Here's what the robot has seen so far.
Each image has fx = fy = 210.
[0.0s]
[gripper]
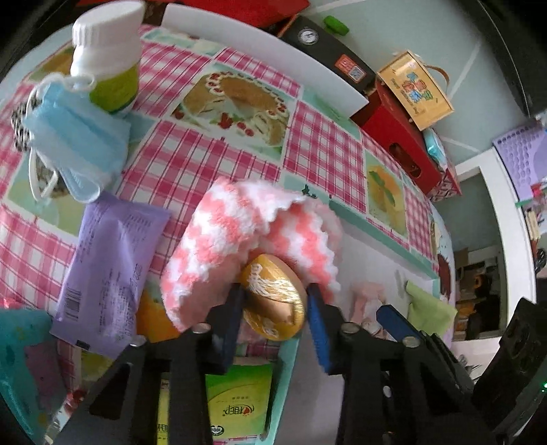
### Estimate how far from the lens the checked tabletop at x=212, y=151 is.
6.3 inches.

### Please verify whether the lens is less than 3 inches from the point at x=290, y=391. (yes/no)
no

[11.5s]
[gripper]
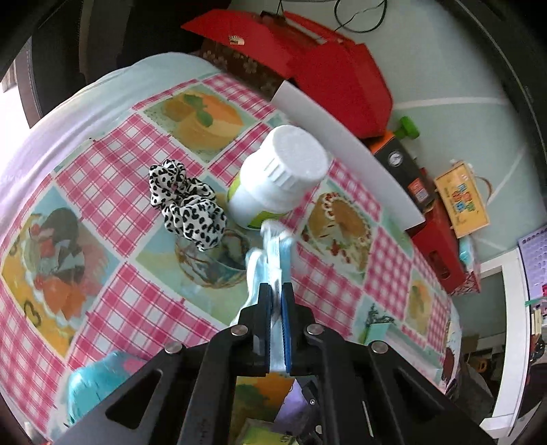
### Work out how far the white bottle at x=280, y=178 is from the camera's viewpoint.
About 5.3 inches from the camera.

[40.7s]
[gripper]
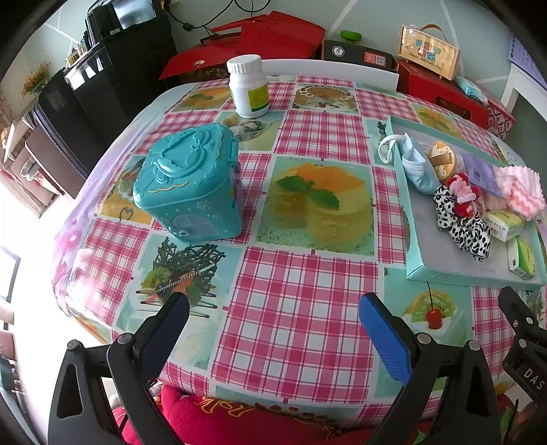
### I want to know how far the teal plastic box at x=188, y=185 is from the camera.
Close to 4.9 inches.

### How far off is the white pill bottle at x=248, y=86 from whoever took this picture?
About 9.7 inches.

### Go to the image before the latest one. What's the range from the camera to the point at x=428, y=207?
Around 14.7 inches.

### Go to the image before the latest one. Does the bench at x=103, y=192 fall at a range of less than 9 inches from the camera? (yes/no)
yes

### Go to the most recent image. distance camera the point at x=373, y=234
Somewhere near 7.3 inches.

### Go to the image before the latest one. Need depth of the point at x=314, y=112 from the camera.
12.8 inches, roughly.

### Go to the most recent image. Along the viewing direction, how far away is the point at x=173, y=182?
5.0 inches, roughly.

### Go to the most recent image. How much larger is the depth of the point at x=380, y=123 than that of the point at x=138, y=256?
It's 2.8 inches farther away.

